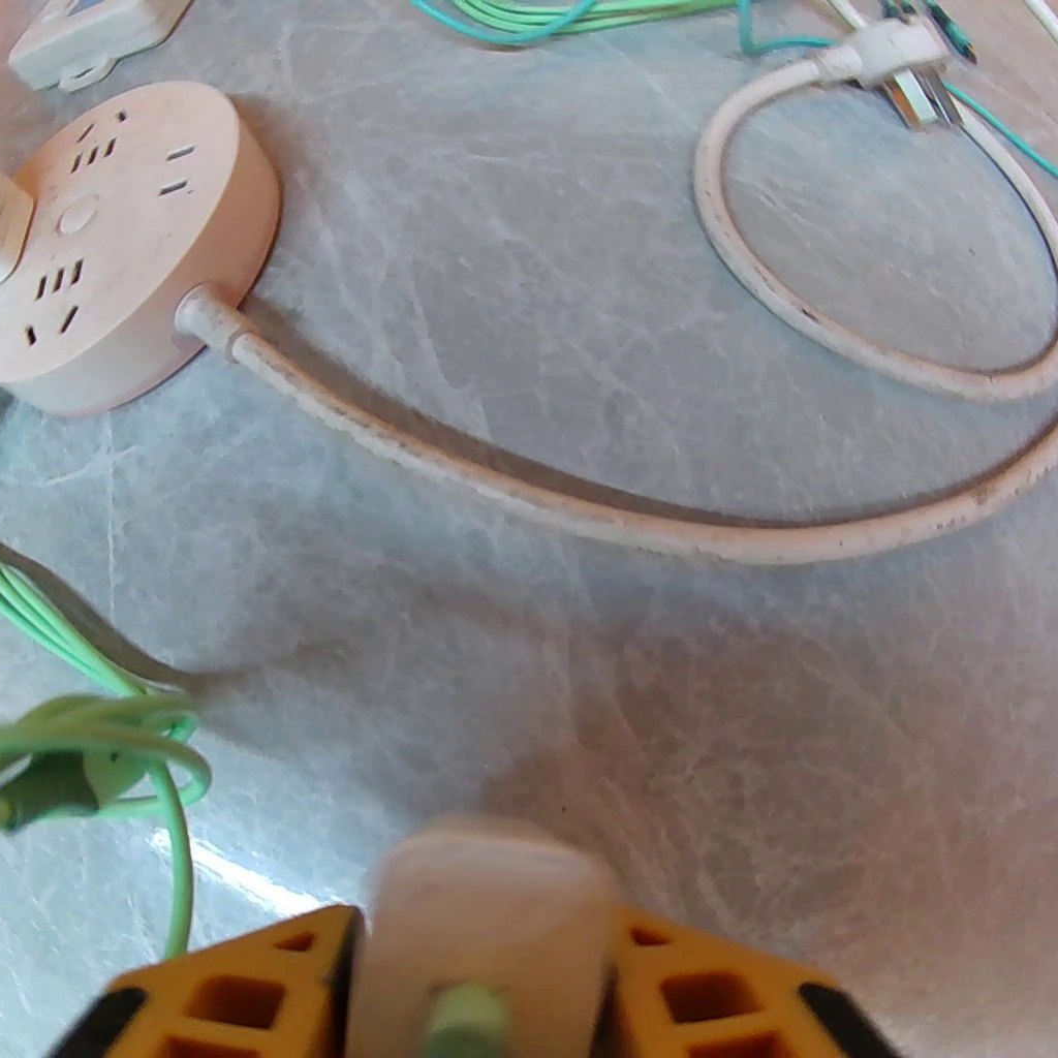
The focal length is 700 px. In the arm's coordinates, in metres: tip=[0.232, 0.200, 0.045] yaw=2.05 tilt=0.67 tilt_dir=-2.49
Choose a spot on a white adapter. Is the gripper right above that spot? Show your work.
White adapter: at (159, 196)
Where the gripper would land: (462, 907)
Gap right in the picture ≈ -0.074 m
Gap up in the picture ≈ 0.146 m
Picture right, in the arm's axes = (cos(yaw), sin(yaw)) = (cos(2.05), sin(2.05)) = (-0.461, 0.887)
Picture up, in the arm's axes = (-sin(yaw), cos(yaw)) = (-0.887, -0.461)
Move = gap right * picture right + gap up * picture up = -0.074 * (-0.461, 0.887) + 0.146 * (-0.887, -0.461) = (-0.095, -0.133) m
Target = tip + move = (0.232, 0.200) + (-0.095, -0.133) = (0.137, 0.067) m
Distance to move = sqrt((-0.095)^2 + (-0.133)^2) = 0.163 m
Lined up (within 0.02 m)? 0.163 >= 0.02, so no
